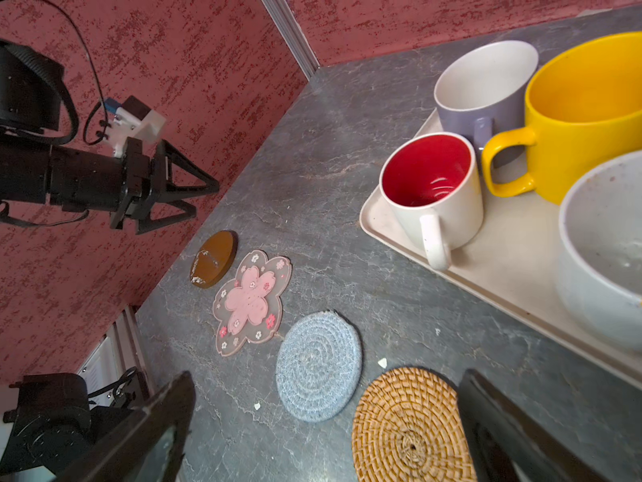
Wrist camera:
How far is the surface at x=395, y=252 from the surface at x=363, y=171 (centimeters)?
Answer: approximately 15.0cm
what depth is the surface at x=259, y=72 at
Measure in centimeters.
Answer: approximately 66.7cm
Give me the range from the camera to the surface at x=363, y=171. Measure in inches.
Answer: approximately 16.4in
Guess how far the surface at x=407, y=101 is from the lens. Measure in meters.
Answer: approximately 0.441m
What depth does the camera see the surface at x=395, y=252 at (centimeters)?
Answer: approximately 31.8cm
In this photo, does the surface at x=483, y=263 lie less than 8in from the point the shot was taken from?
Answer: no
